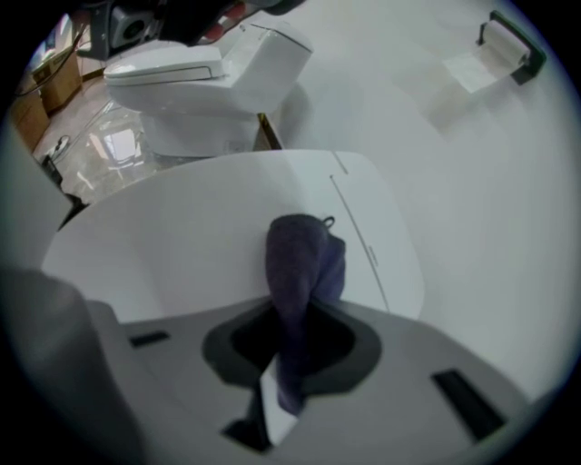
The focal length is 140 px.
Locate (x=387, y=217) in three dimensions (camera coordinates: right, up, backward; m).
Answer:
(0.184, 0.024, -0.236)

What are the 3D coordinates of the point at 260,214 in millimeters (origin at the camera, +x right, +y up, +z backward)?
(-30, 14, -124)

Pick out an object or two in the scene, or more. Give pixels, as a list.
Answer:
- lid [165, 64]

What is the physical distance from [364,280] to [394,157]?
0.40m

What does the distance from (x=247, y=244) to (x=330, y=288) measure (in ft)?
0.27

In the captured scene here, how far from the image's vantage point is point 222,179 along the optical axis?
11.6cm

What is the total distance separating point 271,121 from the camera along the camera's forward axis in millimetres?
755

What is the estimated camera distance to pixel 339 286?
123mm

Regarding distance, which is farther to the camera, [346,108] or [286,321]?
[346,108]

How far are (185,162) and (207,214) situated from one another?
2.345ft

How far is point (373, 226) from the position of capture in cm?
20.5

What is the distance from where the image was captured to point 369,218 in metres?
0.21

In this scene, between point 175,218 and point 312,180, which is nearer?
point 175,218

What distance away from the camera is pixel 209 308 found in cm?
8.5

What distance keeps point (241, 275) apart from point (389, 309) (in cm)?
22.8

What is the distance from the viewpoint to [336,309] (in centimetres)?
7.6

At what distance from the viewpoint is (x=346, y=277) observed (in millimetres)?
151

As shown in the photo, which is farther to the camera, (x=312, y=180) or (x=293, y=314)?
(x=312, y=180)
